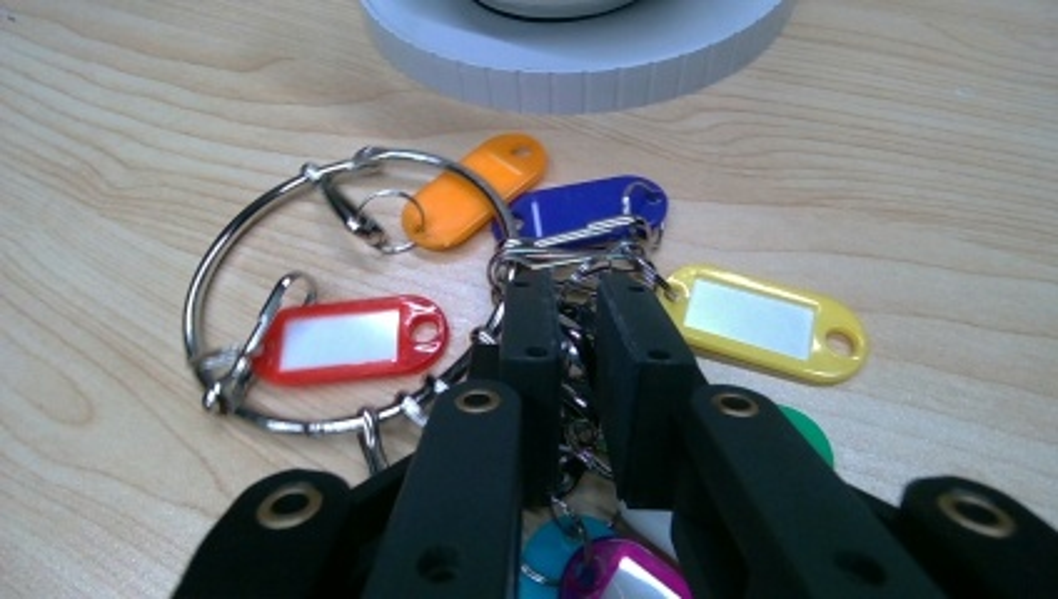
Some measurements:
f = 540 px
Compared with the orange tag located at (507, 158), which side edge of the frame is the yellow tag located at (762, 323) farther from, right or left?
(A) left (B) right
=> (A)
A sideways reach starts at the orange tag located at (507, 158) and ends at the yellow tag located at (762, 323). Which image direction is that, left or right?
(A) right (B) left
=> (A)
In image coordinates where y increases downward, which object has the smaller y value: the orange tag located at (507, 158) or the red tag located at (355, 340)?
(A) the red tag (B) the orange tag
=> (B)
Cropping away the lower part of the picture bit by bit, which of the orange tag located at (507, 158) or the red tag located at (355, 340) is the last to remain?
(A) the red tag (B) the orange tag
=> (B)
